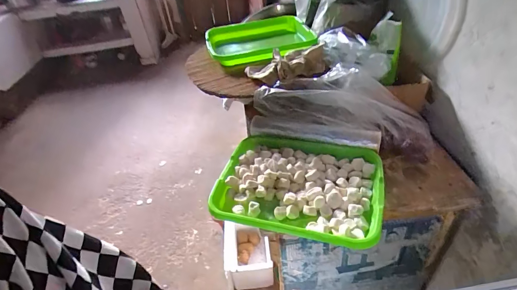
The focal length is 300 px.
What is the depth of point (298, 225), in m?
0.584
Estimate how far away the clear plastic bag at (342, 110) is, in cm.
68.8
